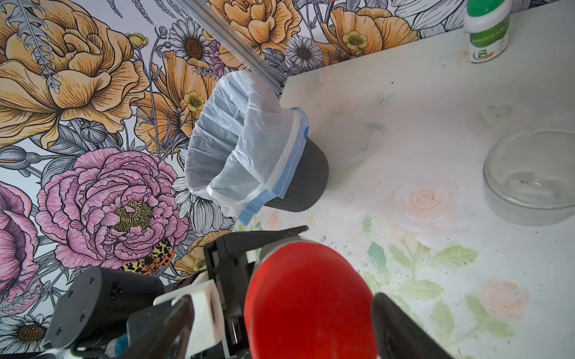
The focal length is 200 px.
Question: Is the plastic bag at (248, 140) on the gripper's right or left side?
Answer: left

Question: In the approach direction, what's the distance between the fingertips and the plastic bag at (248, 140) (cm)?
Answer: around 23.2 centimetres

